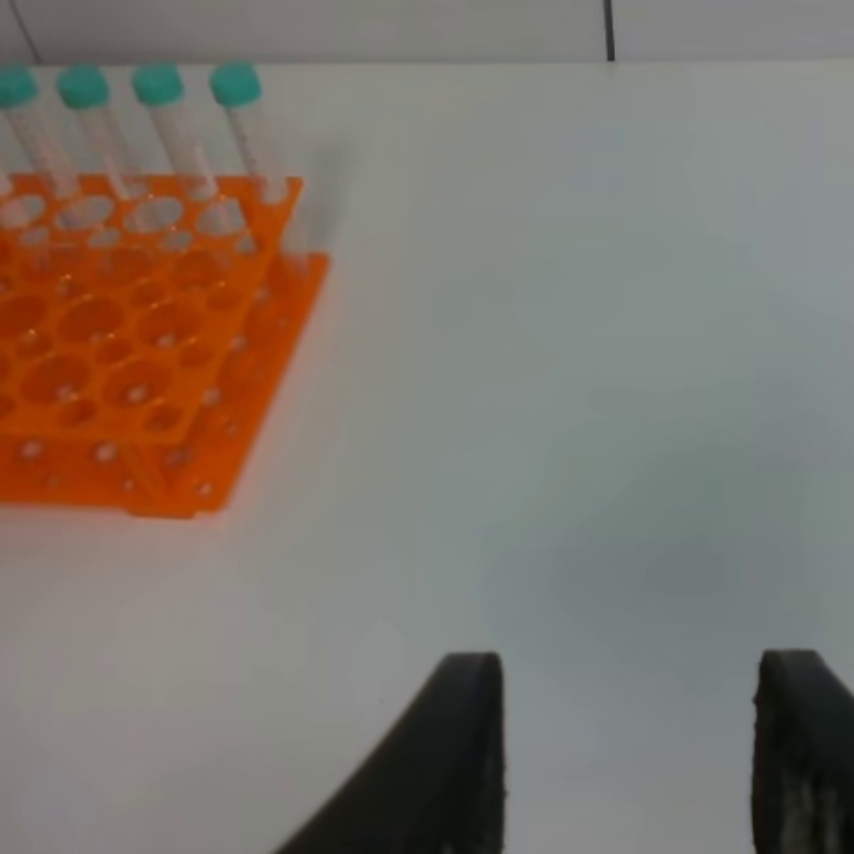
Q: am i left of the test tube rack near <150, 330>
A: Nope.
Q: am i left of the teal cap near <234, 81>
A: Nope.
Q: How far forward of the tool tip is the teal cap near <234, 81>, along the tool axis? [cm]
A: 39.6cm forward.
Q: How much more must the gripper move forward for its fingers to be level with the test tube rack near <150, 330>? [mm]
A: That'd be 352mm.
